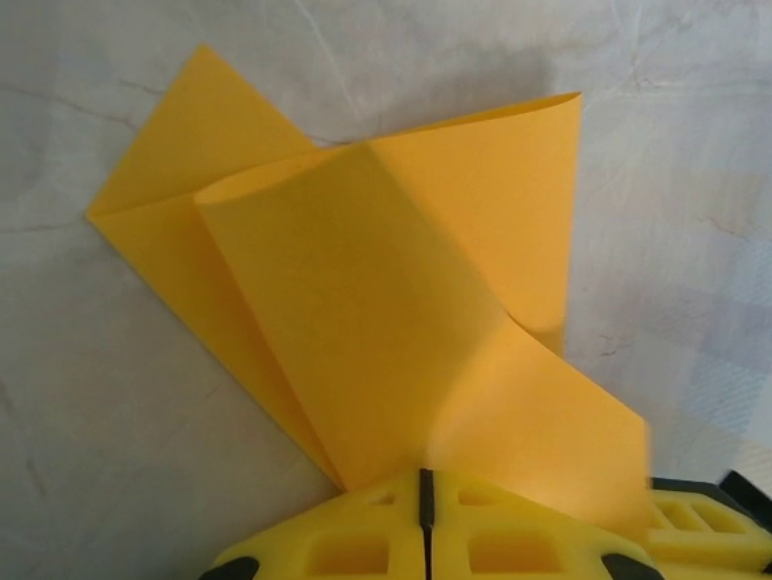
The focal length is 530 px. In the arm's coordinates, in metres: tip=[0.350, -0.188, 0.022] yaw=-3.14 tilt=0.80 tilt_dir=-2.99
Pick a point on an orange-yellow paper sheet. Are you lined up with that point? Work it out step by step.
Orange-yellow paper sheet: pixel (374, 284)
Where the gripper would land if lowered vertically: (410, 487)
Offset right in the picture ≈ -0.011 m
Offset up in the picture ≈ 0.042 m
Picture right, in the arm's axes = (cos(yaw), sin(yaw)) = (cos(-3.14), sin(-3.14)) = (-1.000, -0.002)
Picture up, in the arm's axes = (-sin(yaw), cos(yaw)) = (0.002, -1.000)
Move = offset right × picture right + offset up × picture up = -0.011 × (-1.000, -0.002) + 0.042 × (0.002, -1.000) = (0.011, -0.042) m
Target = tip + move = (0.350, -0.188) + (0.011, -0.042) = (0.361, -0.230) m
Length of the move = √(0.011² + (-0.042)²) = 0.043 m
Lined up (within 0.02 m)? 0.043 ≥ 0.02, so no
